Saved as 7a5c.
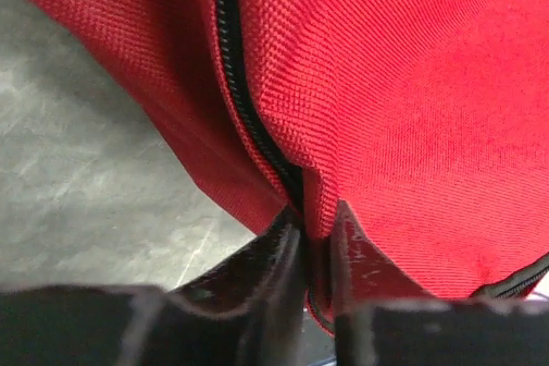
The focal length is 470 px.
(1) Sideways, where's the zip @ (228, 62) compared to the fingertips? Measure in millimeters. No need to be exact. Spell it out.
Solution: Eighteen millimetres to the left.
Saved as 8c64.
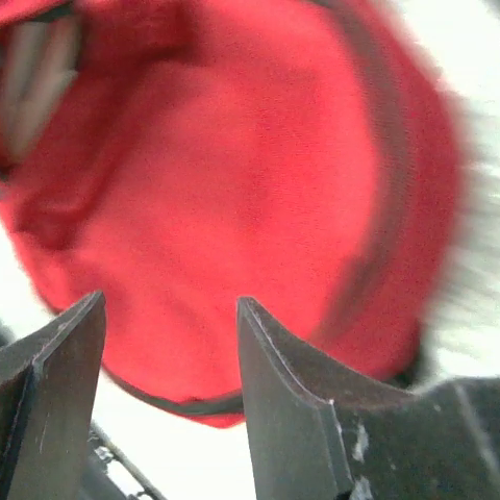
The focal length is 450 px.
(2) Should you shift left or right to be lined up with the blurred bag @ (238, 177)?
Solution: Right.
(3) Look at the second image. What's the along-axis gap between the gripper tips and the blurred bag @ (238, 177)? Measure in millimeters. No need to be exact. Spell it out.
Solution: One hundred twenty-six millimetres.
